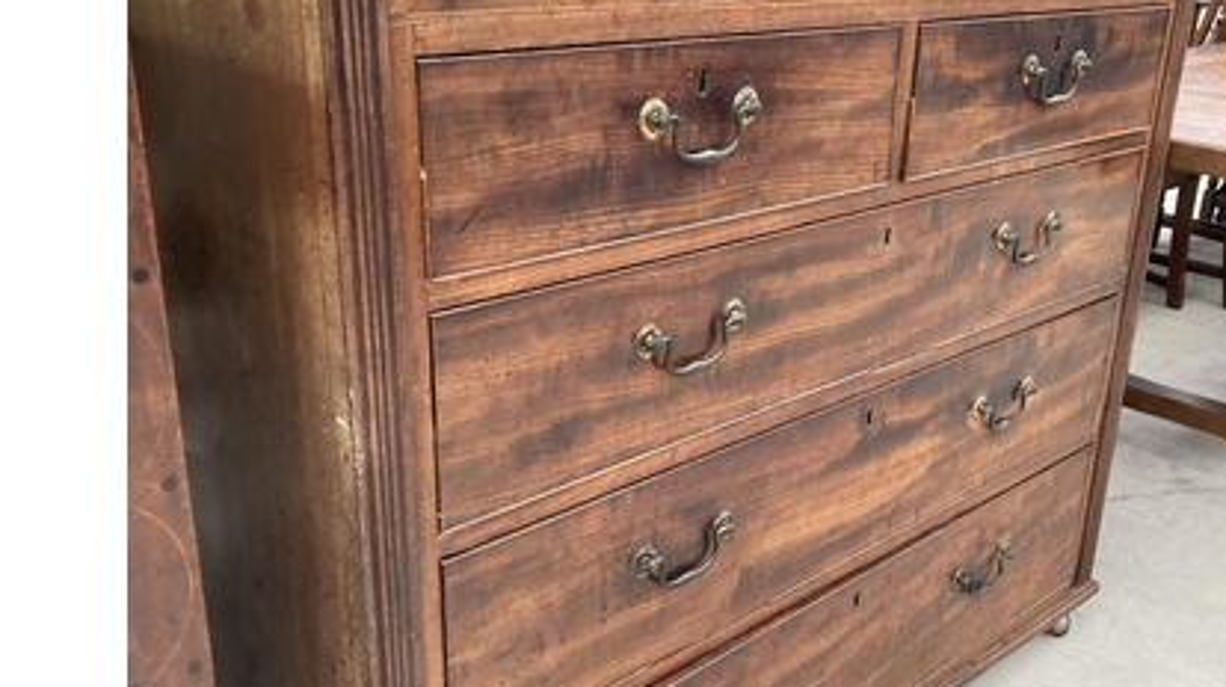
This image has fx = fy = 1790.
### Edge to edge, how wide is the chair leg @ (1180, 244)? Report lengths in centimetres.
4 cm.

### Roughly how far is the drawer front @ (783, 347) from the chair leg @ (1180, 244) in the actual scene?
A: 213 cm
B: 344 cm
A: 213 cm

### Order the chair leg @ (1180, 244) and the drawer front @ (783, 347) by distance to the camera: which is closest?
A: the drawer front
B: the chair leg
A: the drawer front

